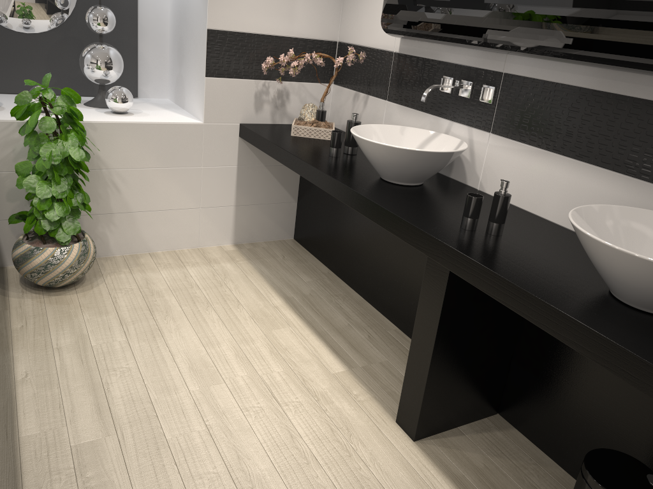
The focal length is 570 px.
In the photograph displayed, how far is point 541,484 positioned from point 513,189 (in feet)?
4.01

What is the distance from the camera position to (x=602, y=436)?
205 centimetres

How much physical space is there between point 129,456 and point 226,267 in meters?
1.66

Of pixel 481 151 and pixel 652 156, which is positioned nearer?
pixel 652 156

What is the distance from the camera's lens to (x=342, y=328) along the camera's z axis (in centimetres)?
302

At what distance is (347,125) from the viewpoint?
122 inches

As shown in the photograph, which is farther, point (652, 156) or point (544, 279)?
point (652, 156)

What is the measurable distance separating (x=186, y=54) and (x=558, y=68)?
7.82 ft

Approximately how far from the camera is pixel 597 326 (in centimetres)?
154

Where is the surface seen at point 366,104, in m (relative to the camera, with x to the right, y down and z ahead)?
(0.25, -0.76, 3.53)

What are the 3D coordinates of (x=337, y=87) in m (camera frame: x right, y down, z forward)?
(0.07, -0.94, 3.81)

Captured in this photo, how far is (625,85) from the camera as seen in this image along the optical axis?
81.4 inches

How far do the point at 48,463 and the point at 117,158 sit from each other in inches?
73.3

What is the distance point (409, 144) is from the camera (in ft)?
9.53

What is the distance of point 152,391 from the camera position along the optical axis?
237 cm

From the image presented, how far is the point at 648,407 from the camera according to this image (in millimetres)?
1893

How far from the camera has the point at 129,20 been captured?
385 centimetres

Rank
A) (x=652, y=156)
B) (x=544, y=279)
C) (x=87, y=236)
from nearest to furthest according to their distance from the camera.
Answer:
(x=544, y=279)
(x=652, y=156)
(x=87, y=236)

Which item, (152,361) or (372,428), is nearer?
(372,428)

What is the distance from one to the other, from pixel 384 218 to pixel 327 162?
723 millimetres

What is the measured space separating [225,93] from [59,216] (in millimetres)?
1238

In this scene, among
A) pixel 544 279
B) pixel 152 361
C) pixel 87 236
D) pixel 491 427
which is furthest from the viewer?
pixel 87 236

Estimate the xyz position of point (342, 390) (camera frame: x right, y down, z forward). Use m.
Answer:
(0.07, 0.74, 2.52)
